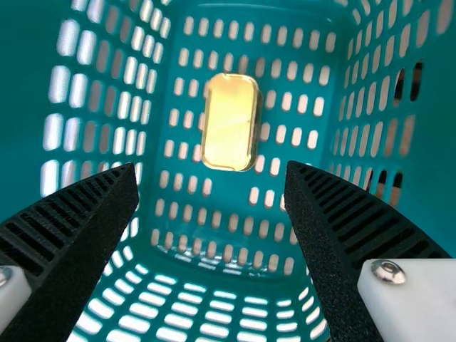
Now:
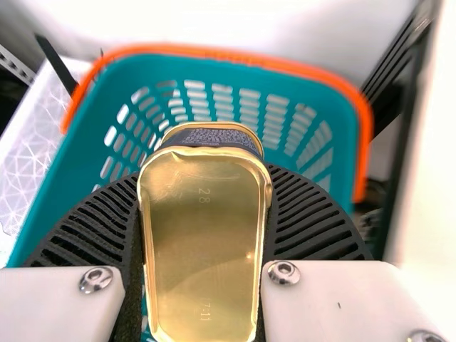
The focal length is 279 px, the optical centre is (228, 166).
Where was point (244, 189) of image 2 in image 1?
moved
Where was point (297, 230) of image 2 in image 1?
on the gripper
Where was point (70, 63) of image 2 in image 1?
out of view
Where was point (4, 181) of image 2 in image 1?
out of view
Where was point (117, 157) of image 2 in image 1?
[84, 23]
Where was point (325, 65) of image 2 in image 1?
out of view
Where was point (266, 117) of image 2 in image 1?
out of view
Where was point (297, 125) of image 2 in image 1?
out of view
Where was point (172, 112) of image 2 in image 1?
out of view
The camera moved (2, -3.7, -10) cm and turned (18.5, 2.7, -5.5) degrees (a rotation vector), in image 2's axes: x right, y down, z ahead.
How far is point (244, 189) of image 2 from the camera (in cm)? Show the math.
In image 1: it moved, so can't triangulate
Depth ~ 9.7 cm
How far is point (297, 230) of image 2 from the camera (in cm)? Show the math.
In image 1: it moves with the camera, so can't triangulate
Depth ~ 8.9 cm
